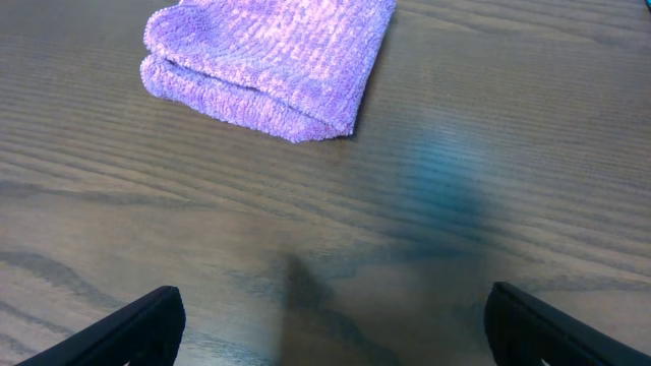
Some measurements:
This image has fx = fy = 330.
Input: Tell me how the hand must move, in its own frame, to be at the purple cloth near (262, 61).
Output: 4.2 centimetres to the left, 4.9 centimetres up and 15.6 centimetres forward
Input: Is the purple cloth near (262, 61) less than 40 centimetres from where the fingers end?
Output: Yes
